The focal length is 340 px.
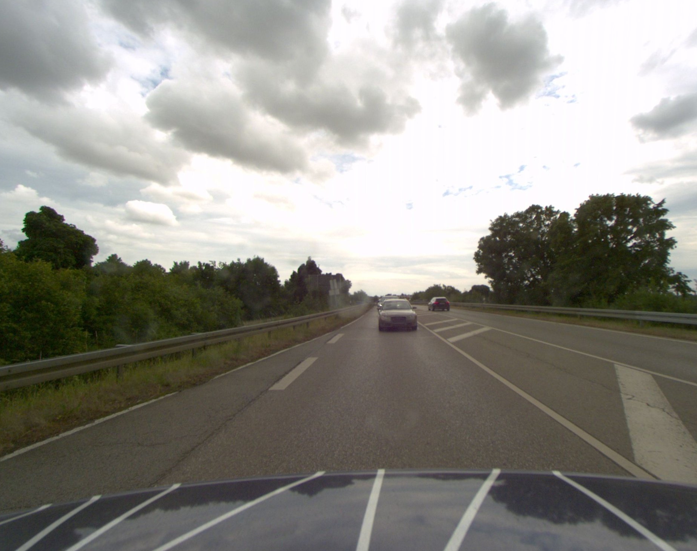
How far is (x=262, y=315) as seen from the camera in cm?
5096

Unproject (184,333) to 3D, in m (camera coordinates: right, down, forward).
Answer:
(-9.86, 3.61, 21.84)

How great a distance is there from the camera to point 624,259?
20.1 meters

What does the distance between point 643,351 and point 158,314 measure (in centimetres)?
2357

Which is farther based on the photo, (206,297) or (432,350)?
(206,297)

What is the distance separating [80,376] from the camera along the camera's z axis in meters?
5.44

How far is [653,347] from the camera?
889cm

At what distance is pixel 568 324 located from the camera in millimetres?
15550

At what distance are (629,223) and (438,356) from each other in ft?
67.8

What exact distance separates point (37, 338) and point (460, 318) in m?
21.5

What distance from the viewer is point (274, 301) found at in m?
57.4

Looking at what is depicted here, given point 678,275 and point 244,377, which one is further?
point 678,275

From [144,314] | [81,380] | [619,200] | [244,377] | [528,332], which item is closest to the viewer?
[81,380]

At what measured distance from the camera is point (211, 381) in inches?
279

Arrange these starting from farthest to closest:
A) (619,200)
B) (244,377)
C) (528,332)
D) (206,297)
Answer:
1. (206,297)
2. (619,200)
3. (528,332)
4. (244,377)

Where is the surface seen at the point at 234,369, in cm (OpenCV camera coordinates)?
(-255, 219, 801)

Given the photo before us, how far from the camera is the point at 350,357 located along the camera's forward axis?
30.4 ft

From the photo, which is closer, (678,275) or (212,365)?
(212,365)

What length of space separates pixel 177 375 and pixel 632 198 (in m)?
28.2

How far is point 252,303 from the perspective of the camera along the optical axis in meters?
49.9

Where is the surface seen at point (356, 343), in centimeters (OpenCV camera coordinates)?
(38, 248, 1222)

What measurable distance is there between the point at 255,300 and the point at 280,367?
46.4m

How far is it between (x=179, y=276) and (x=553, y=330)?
210 feet
